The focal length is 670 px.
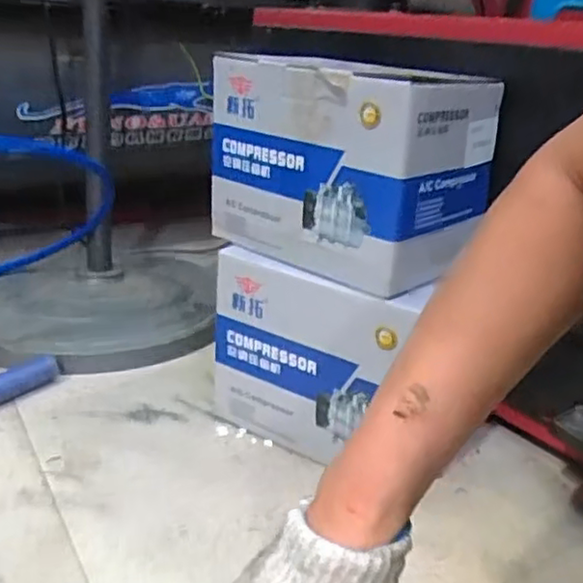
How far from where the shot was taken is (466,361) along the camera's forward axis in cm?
35.0

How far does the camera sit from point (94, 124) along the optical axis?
1.213m

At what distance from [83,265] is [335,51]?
551 mm

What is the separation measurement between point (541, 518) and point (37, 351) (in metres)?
0.681

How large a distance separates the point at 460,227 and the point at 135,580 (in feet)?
1.548

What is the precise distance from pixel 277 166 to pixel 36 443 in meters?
0.415

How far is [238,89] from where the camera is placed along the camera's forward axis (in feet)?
2.447

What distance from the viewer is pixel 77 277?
3.617ft

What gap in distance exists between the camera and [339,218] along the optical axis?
0.682 meters

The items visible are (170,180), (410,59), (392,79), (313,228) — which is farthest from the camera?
(170,180)

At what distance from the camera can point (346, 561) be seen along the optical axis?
0.318 m

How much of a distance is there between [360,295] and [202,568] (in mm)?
289

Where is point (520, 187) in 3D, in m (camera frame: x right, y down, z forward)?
(0.138, -0.062, 0.384)

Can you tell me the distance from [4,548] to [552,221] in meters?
0.562

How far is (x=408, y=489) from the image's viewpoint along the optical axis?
334 mm

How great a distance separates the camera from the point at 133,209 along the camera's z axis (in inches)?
64.31

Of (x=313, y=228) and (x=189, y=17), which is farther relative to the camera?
(x=189, y=17)

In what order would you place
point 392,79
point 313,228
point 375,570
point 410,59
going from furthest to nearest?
point 410,59 → point 313,228 → point 392,79 → point 375,570

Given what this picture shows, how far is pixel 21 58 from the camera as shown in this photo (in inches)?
42.97

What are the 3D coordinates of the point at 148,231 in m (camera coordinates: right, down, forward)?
(-0.355, -0.156, 1.712)

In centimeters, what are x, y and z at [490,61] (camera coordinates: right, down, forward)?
(22.2, -25.7, 70.5)

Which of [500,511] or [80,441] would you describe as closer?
[500,511]

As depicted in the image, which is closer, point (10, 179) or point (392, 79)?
point (392, 79)
